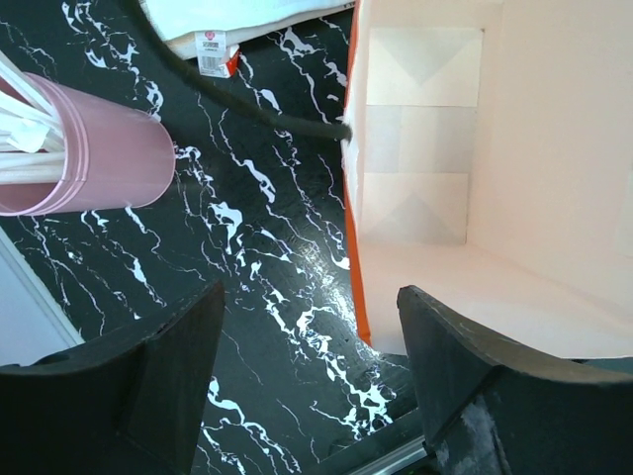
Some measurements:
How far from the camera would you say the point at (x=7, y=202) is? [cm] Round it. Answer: 29
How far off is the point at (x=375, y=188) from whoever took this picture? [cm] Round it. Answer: 39
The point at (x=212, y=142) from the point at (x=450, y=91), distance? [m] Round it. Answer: 0.25
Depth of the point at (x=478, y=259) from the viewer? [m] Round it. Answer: 0.32
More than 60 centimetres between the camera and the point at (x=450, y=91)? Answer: no
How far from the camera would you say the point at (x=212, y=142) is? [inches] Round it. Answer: 16
